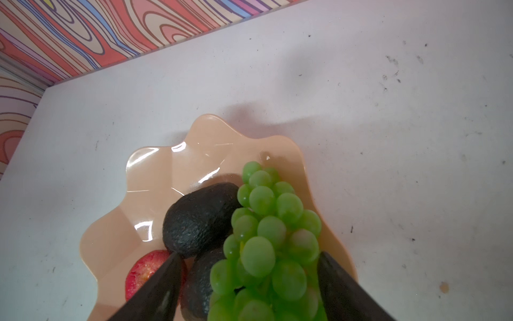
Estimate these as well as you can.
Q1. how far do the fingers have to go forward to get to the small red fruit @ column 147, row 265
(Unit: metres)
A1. About 0.050 metres.

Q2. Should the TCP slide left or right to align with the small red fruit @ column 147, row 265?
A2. Left.

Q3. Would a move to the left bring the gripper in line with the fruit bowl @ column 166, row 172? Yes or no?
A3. Yes.

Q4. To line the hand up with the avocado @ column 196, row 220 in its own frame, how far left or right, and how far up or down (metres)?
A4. 0.047 metres to the left / 0.040 metres down.

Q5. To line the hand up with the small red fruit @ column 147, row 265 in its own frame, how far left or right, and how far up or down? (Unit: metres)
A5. 0.094 metres to the left / 0.075 metres down.

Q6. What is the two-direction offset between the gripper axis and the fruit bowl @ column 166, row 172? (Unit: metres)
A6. 0.100 metres to the left / 0.028 metres down.

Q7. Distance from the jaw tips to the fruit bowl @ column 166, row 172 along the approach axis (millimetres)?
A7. About 136 millimetres.

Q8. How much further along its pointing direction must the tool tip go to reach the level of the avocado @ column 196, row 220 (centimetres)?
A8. About 7.0 centimetres.

